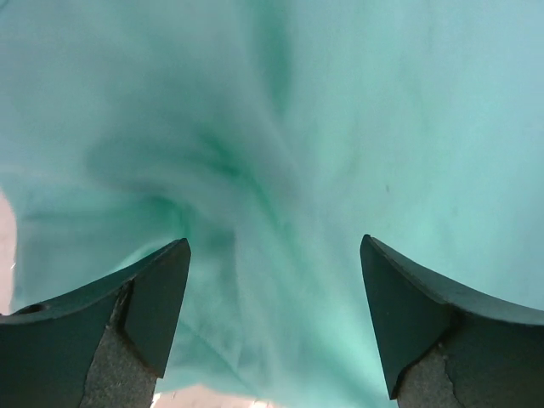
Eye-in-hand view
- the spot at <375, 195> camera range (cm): 21
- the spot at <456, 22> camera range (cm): 20
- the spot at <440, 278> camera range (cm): 10
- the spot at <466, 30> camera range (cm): 20
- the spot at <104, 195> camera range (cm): 16
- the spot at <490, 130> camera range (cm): 23
